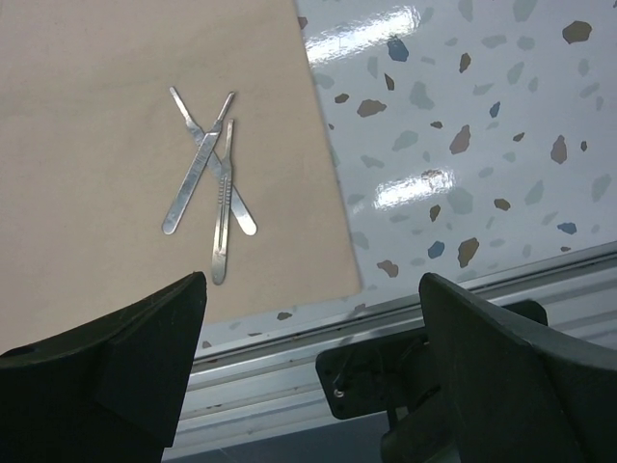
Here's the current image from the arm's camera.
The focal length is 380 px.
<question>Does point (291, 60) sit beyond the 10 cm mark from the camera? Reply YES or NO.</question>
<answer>YES.</answer>
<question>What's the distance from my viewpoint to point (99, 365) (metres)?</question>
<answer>0.077 m.</answer>
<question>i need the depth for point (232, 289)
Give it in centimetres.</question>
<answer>32.5 cm.</answer>
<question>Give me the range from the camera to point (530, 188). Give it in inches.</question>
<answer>11.5 in.</answer>
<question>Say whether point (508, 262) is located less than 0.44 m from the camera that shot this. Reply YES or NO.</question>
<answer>YES.</answer>
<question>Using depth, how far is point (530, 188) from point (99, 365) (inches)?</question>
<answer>12.2 in.</answer>
